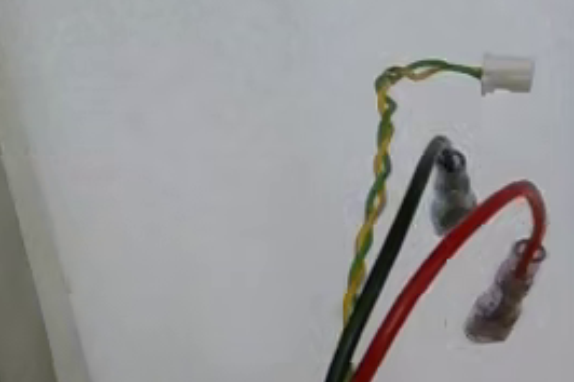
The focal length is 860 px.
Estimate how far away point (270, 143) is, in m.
0.220
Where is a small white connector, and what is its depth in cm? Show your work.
Position in the image: (497, 74)
Endpoints: (482, 75), (534, 75)
Size in the image = 534 − 482 = 52 px
True size ≈ 1.3 cm
Depth = focal length × true size ÷ size in the image = 860 × 1.3 ÷ 52 = 21.5 cm
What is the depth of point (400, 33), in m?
0.213
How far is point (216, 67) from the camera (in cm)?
21.7
